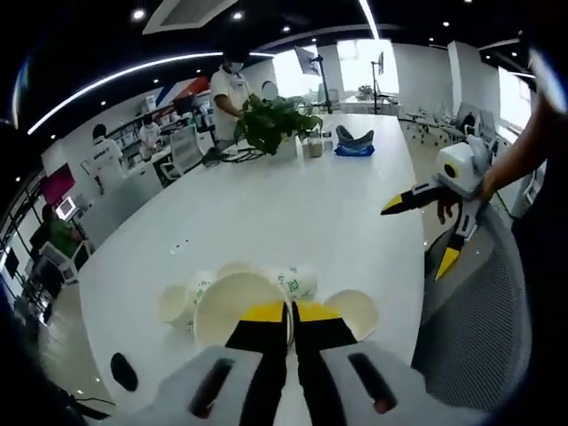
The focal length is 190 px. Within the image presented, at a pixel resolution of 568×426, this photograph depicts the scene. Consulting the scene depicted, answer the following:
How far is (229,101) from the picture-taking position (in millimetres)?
1229

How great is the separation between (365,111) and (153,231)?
3560 millimetres

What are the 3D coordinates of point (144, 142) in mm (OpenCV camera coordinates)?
(-2863, -1400, 2744)

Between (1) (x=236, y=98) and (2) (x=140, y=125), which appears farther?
(2) (x=140, y=125)

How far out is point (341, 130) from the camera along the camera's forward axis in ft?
2.537

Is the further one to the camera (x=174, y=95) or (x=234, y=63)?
(x=174, y=95)

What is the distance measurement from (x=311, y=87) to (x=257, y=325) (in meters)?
5.727

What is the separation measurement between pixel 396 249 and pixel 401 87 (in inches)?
212.08

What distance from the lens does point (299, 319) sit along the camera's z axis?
0.274 ft

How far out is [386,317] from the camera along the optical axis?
0.800 ft

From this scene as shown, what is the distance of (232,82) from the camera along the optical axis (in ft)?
4.295

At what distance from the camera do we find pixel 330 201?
1.735 feet

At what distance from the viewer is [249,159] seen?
3.144ft

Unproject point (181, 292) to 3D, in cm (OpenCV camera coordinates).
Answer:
(-17.8, 13.3, 25.8)

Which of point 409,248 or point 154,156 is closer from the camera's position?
point 409,248

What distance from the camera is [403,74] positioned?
3.211 meters

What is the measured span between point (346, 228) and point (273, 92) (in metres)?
2.364

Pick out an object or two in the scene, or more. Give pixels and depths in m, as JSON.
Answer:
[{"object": "white table", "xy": [293, 204], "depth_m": 0.552}, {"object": "paper cup", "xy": [232, 306], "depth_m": 0.124}]
